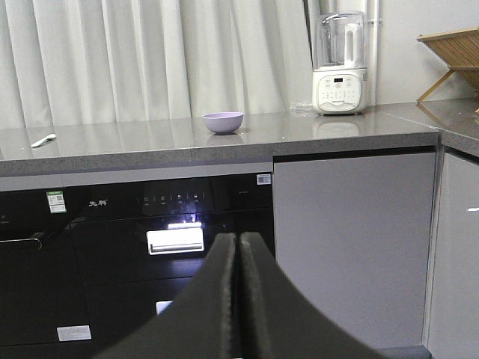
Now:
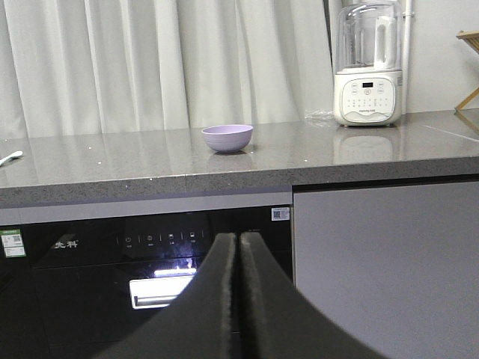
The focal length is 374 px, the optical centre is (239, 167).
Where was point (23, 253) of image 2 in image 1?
[64, 210]
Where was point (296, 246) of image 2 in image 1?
[277, 204]
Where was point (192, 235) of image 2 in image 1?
[195, 196]
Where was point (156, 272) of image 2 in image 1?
[167, 225]
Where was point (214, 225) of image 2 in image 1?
[213, 188]
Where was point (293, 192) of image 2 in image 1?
[274, 162]
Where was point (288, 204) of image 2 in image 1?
[269, 171]
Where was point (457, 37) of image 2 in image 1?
[417, 39]
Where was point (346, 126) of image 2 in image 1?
[322, 115]
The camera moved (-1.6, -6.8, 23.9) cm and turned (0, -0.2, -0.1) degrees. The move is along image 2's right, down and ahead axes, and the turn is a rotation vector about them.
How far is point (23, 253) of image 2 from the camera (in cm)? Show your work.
Match in image 1: (64, 210)
Lens distortion: small
With the camera's turn undone = (64, 210) rotated by (0, 0.2, 0.1) degrees = (66, 210)
Shift in x = 66 - 23 = 43 px
Pixels from centre = 66 - 239 = -173 px
Depth = (focal length × move right - pixels from centre × move ahead) / shift = (374 × (-1.6) - (-173) × 23.9) / 43 = (-598.4 - (-4134.7)) / 43 = 3536.3 / 43 = 82.2 cm
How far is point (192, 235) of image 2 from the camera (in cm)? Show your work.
Match in image 1: (195, 196)
Lens distortion: small
With the camera's turn undone = (195, 196) rotated by (0, 0.2, 0.1) degrees = (196, 196)
Shift in y = 196 - 235 = -39 px
Pixels from centre = 196 - 167 = 29 px
Depth = (focal length × move down - pixels from centre × move ahead) / shift = (374 × (-6.8) - 29 × 23.9) / (-39) = (-2543.2 - 693.1) / (-39) = -3236.3 / (-39) = 83.0 cm
